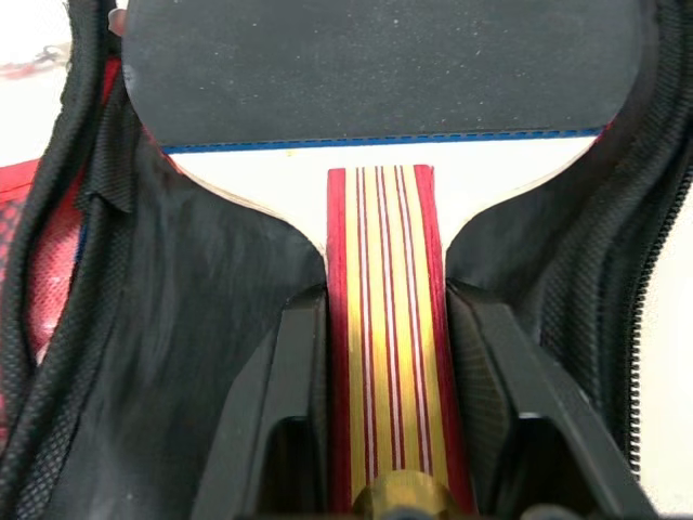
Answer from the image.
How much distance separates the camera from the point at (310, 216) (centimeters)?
10.5 cm
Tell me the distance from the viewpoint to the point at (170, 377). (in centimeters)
10.3 cm
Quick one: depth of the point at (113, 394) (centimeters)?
10.2 cm
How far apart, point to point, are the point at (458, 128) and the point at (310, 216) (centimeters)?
4.6 cm
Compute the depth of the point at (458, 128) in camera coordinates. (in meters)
0.113 m
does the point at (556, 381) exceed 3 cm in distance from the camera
yes
